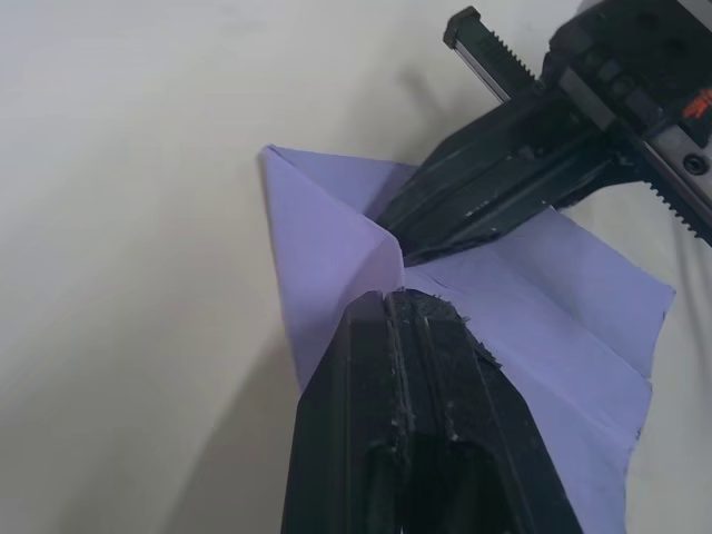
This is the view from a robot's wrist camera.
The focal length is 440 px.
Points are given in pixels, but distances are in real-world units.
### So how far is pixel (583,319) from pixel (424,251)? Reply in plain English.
A string stretched from pixel (583,319) to pixel (424,251) would measure 0.072 m.

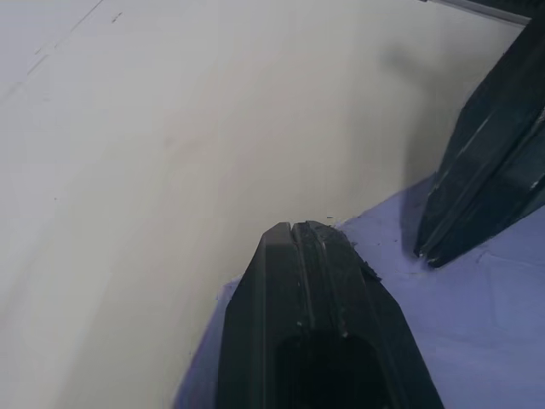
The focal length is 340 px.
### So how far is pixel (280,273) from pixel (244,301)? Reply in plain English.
A string stretched from pixel (280,273) to pixel (244,301) would measure 0.009 m.

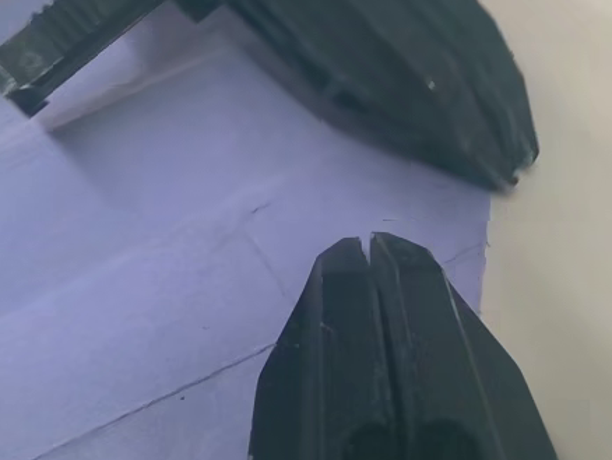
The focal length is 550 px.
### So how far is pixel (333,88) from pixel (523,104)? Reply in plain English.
A string stretched from pixel (333,88) to pixel (523,104) would measure 0.037 m.

